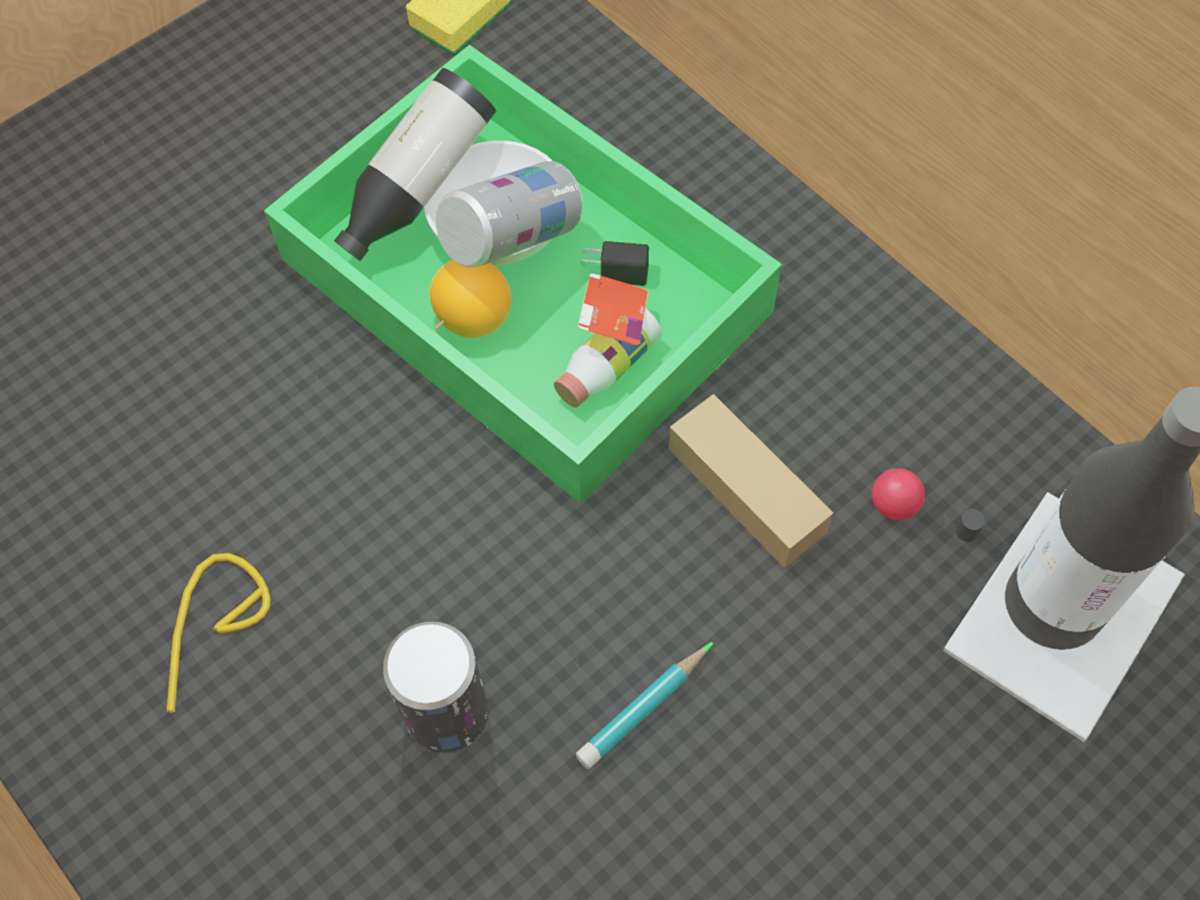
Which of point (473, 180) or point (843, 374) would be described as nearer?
point (843, 374)

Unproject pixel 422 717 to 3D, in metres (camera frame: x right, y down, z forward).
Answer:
(-0.128, 0.193, 1.014)

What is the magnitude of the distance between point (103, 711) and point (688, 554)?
19.20 inches

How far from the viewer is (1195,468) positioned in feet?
6.873

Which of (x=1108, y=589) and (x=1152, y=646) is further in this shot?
(x=1152, y=646)

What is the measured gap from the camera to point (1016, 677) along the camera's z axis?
1040mm

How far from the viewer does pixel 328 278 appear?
125.9 centimetres

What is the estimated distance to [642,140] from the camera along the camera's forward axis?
137.8cm

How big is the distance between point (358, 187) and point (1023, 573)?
653 millimetres

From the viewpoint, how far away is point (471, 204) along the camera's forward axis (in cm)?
115.2

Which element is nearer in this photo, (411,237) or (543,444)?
(543,444)

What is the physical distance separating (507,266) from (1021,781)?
0.633 metres

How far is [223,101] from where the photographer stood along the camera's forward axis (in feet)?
4.622

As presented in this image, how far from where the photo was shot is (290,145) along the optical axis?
1382mm

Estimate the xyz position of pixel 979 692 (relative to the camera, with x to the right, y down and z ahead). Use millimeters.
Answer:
(301, 193, 1117)

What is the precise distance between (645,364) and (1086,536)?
466 mm

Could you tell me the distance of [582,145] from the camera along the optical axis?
1296 millimetres

